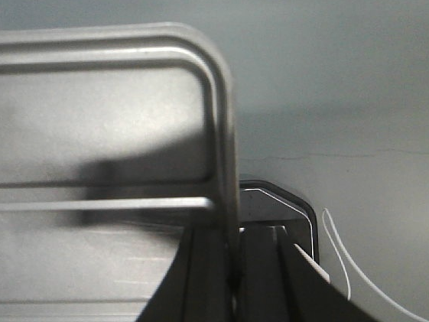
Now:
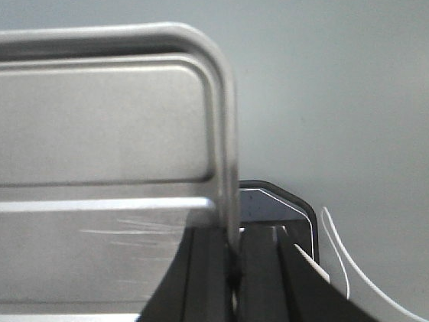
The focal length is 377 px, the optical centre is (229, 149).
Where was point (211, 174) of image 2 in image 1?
[210, 174]
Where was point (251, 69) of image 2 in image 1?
[250, 69]
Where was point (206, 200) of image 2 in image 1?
[205, 201]
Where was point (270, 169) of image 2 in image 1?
[270, 169]
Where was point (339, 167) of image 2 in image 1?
[339, 167]
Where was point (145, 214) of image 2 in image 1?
[143, 215]
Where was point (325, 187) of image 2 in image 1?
[325, 188]
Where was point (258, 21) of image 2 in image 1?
[258, 21]
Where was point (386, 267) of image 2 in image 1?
[386, 267]
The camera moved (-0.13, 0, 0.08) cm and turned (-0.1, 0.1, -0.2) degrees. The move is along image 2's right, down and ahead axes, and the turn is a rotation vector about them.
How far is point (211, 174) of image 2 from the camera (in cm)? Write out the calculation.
In image 1: (210, 174)
Lens distortion: small
Without the rotation = (210, 174) rotated by (0.1, -0.1, 0.2) degrees = (209, 173)
Shift in x = 209 − 211 = -2 px, too small to triangulate
Depth ≈ 13.5 cm
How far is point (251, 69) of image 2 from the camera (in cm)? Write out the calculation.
In image 1: (250, 69)
Lens distortion: small
Without the rotation = (250, 69) rotated by (0.1, -0.1, 0.2) degrees = (250, 68)
Shift in x = 250 − 251 = -1 px, too small to triangulate
Depth ≈ 97.9 cm
